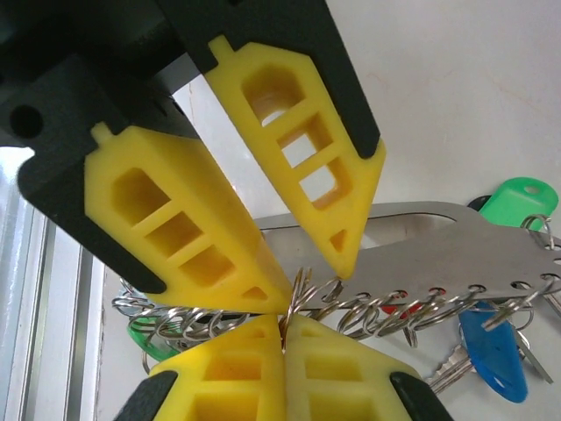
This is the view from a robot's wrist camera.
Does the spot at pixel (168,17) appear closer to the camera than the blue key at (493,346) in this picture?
yes
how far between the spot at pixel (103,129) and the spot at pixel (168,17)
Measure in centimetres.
2.4cm
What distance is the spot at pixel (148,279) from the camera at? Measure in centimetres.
8.0cm
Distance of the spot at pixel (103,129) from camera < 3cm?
no
